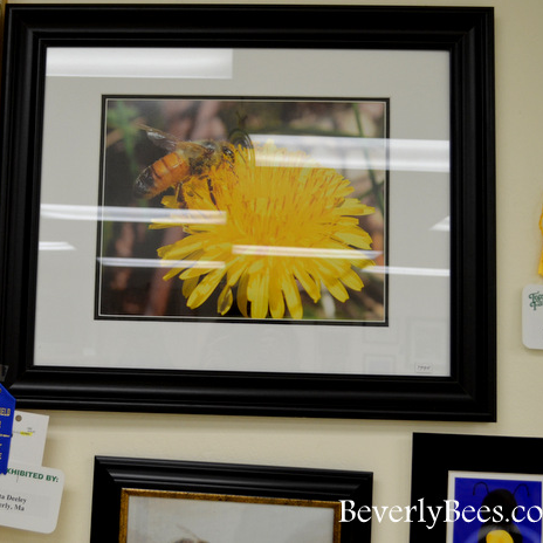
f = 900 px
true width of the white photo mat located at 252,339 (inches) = 19.1
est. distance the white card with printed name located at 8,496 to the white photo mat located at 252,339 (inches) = 13.4
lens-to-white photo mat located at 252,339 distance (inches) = 41.8
